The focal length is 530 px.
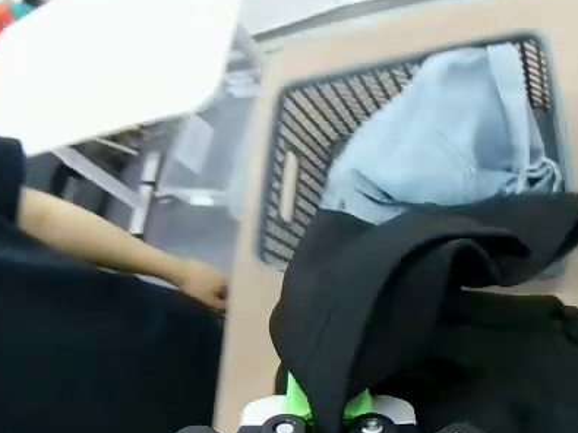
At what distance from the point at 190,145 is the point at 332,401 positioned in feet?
6.651

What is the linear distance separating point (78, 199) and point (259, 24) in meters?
1.152

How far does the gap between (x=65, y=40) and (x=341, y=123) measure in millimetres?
1009

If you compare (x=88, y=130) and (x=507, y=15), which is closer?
(x=507, y=15)

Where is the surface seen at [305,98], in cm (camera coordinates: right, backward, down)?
(1.8, -60.7, -13.7)

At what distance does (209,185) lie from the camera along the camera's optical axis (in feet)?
6.470

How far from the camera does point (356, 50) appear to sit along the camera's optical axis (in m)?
0.730

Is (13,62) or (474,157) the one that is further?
(13,62)

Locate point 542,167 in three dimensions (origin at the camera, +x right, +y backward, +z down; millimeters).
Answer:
(222, -427, -41)

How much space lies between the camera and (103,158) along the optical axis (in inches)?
94.24

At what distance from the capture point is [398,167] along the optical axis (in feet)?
1.578

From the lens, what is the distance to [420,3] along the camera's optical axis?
1.827m

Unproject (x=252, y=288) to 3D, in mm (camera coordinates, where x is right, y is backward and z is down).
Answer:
(-47, -671, 92)

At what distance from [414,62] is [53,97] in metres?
0.996

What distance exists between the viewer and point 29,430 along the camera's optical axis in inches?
20.71

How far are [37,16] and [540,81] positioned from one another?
1585 mm

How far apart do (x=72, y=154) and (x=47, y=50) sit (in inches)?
26.26

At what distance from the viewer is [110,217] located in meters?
2.276

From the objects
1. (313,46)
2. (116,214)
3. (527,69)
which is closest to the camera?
(527,69)

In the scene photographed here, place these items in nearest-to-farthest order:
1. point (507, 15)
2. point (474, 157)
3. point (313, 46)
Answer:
point (474, 157), point (507, 15), point (313, 46)

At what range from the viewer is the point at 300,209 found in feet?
1.970

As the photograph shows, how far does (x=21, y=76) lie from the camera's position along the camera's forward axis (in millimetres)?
1384

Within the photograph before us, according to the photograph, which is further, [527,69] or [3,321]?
[3,321]
